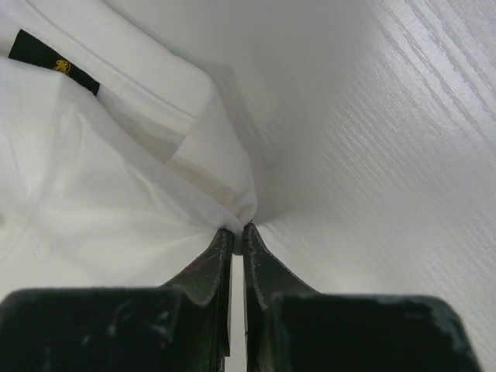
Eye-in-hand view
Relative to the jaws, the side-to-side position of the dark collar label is 3.9 inches to the left.
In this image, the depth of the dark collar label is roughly 5.5 inches.
